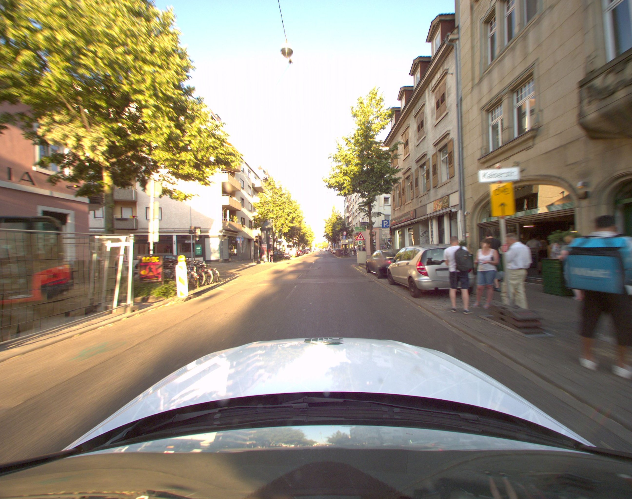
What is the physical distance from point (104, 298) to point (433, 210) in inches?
638

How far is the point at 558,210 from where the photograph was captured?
747 cm

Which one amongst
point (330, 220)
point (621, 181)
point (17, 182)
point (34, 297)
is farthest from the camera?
point (330, 220)

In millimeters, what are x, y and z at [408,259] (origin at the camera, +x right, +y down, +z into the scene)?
(2869, 359, 7669)

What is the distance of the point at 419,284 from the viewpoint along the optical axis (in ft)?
22.4

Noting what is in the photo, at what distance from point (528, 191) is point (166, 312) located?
16.0 metres

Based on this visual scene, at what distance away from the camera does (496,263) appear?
215 inches

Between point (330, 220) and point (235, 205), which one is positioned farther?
point (330, 220)

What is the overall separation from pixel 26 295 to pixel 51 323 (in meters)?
0.78

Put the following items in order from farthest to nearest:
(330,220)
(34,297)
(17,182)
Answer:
(330,220)
(17,182)
(34,297)

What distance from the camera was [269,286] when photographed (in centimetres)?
997

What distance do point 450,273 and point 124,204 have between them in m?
31.7

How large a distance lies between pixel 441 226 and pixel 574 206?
26.5 feet

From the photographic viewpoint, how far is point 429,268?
22.3 ft

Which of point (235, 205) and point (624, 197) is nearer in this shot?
point (624, 197)

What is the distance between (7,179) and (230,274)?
10.1 metres

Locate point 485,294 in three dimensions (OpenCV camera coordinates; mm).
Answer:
(4764, 1339, 6843)

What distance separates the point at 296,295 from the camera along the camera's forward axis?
780cm

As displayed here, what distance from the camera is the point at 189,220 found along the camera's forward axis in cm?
2733

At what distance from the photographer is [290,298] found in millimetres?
7413

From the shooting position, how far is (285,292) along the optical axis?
28.1 ft

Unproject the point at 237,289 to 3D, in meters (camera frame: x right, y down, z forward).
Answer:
(-3.46, 1.71, 9.83)

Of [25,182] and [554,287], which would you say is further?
[25,182]
